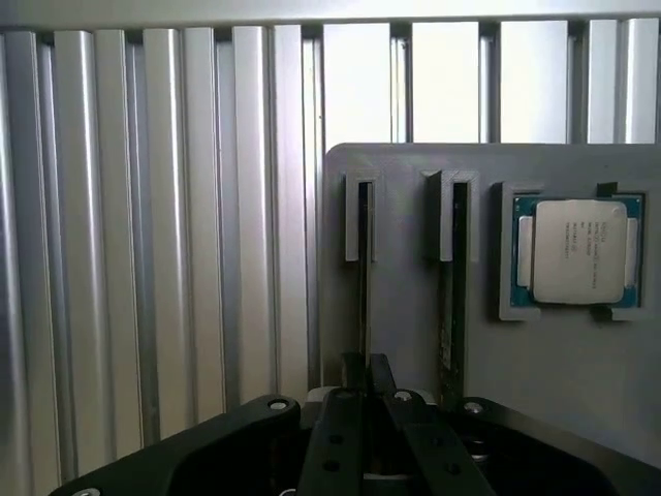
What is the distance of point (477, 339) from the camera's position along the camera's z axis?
0.582 feet

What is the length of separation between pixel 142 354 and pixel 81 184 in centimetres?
8.4

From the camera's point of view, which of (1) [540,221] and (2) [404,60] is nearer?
(1) [540,221]

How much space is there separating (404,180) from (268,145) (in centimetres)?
6.3

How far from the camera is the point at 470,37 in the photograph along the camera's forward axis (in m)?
0.180

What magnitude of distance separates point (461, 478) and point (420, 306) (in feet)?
0.356

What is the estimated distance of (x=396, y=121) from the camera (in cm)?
18.3

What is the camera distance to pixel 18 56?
18.3cm

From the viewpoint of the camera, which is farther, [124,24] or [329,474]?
[124,24]

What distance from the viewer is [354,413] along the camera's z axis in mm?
100

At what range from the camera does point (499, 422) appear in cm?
9.6

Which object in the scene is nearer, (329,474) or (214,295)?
(329,474)

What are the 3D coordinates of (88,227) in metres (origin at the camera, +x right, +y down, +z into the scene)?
(-0.111, -0.012, 0.186)

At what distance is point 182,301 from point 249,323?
0.107 ft

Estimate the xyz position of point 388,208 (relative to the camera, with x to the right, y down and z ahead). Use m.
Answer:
(0.025, -0.019, 0.175)

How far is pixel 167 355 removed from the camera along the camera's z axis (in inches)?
7.38

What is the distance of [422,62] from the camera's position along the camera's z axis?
181 millimetres

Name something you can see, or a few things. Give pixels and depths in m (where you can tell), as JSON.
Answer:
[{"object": "square silver processor chip", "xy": [578, 254], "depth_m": 0.161}, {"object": "ram", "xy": [364, 290]}]
